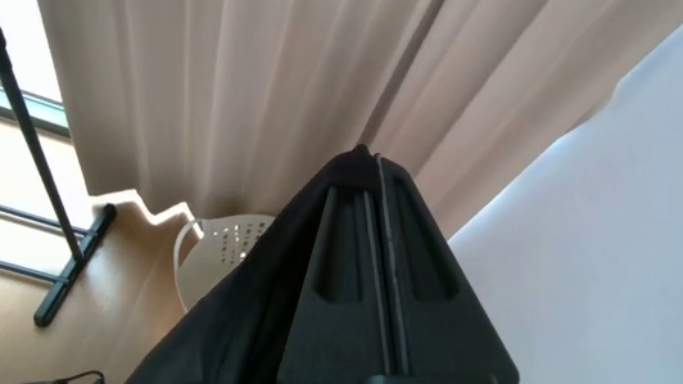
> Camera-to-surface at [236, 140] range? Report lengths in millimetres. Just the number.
1106
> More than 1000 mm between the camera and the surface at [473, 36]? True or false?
false
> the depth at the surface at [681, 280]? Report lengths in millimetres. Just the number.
585
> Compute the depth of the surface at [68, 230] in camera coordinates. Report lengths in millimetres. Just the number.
1104
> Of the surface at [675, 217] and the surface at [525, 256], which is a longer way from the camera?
surface at [525, 256]
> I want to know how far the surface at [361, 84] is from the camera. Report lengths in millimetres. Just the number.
877
